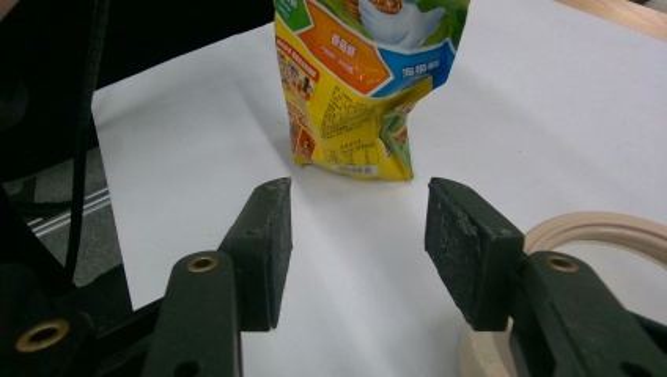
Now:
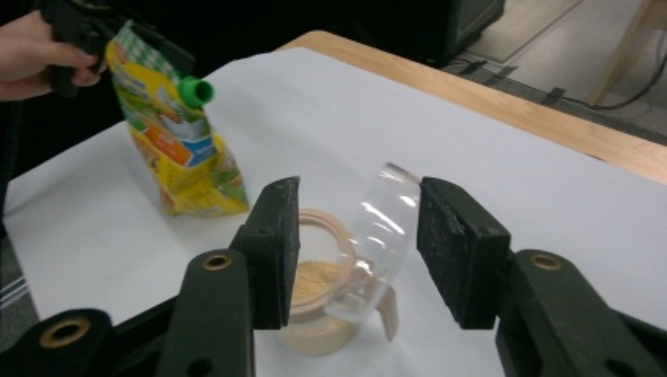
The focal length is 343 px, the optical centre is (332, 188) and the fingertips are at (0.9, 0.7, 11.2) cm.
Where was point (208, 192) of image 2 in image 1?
[370, 143]
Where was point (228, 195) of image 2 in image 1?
[393, 153]
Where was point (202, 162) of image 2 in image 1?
[396, 92]
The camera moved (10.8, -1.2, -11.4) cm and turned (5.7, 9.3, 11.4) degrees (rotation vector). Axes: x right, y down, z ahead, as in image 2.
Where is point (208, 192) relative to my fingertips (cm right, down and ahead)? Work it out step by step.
In image 1: (370, 143)
Lens distortion: small
With the camera's turn undone = (370, 143) rotated by (-5.7, -9.3, -11.4) degrees = (308, 176)
Parallax in x = 308 - 208 = 100 px
Pixels from centre = 308 - 332 = -24 px
Depth = (focal length * move right - pixels from centre * move ahead) / parallax = (343 * 10.8 - (-24) * (-11.4)) / 100 = (3704.4 - 273.6) / 100 = 3430.8 / 100 = 34.3 cm
Right of the camera = (x - centre x) * depth / focal length = (208 - 332) * 34.3 / 343 = -12.4 cm
Down from the camera = (y - centre y) * depth / focal length = (192 - 188) * 34.3 / 343 = 0.4 cm
From the fingertips = (right, down, depth) - fingertips = (-12.4, 0.4, 34.3) - (0.9, 0.7, 11.2) = (-13.3, -0.3, 23.1) cm
Between the fingers? no
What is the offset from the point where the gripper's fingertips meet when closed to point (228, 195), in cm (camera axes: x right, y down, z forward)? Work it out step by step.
In image 1: (393, 153)
Lens distortion: small
With the camera's turn undone = (393, 153) rotated by (-5.7, -9.3, -11.4) degrees = (332, 182)
Parallax in x = 332 - 228 = 104 px
Pixels from centre = 332 - 332 = 0 px
Depth = (focal length * move right - pixels from centre * move ahead) / parallax = (343 * 10.8 - 0 * (-11.4)) / 104 = (3704.4 - 0) / 104 = 3704.4 / 104 = 35.6 cm
Right of the camera = (x - centre x) * depth / focal length = (228 - 332) * 35.6 / 343 = -10.8 cm
Down from the camera = (y - centre y) * depth / focal length = (195 - 188) * 35.6 / 343 = 0.7 cm
From the fingertips = (right, down, depth) - fingertips = (-10.8, 0.7, 35.6) - (0.9, 0.7, 11.2) = (-11.7, 0.0, 24.4) cm
Between the fingers? no
